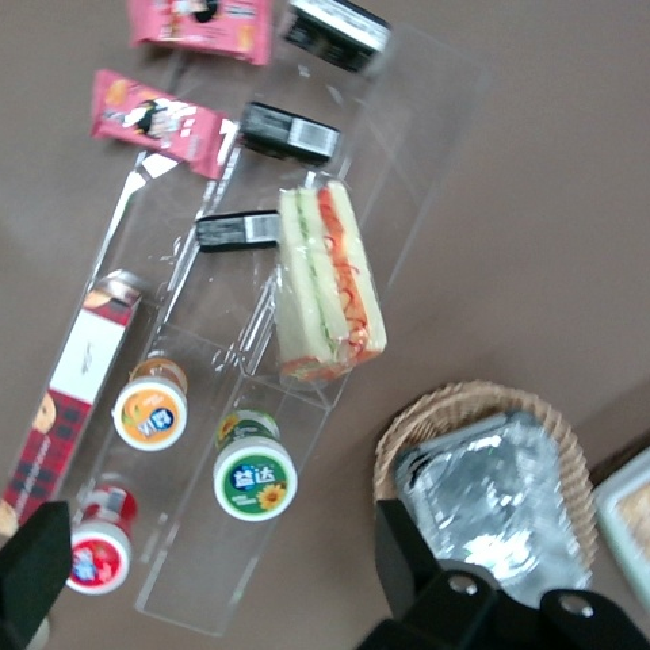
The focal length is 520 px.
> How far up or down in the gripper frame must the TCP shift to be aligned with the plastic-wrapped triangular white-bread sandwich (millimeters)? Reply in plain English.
40 millimetres up relative to the gripper axis.
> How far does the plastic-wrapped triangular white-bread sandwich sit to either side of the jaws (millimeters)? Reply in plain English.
Roughly 50 millimetres to the right for the plastic-wrapped triangular white-bread sandwich.
